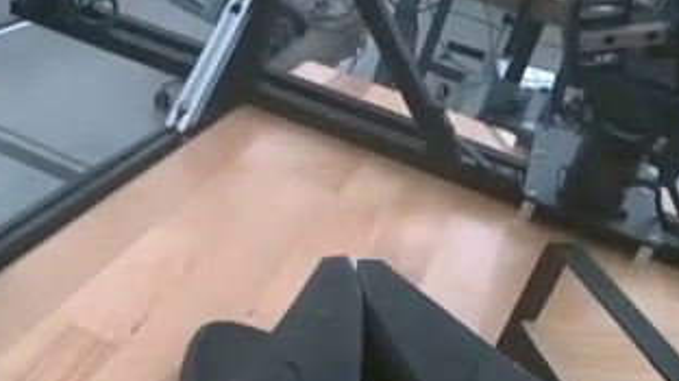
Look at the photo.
Work out how far pixel (x=223, y=33) is from the camera's viewpoint.
(A) 2.25 m
(B) 1.22 m
(C) 0.66 m
(D) 0.36 m
=> C
Work out how far pixel (x=260, y=362) is from the camera's viewpoint.
(A) 0.04 m
(B) 0.07 m
=> B
Work out how far pixel (x=347, y=220) is from the camera's viewpoint.
(A) 0.57 m
(B) 1.21 m
=> A
Work out how far pixel (x=51, y=127) is from the camera's viewpoint.
(A) 1.17 m
(B) 2.26 m
=> B
Work out how far pixel (x=140, y=183) is from the camera's viewpoint.
(A) 0.38 m
(B) 0.54 m
=> B
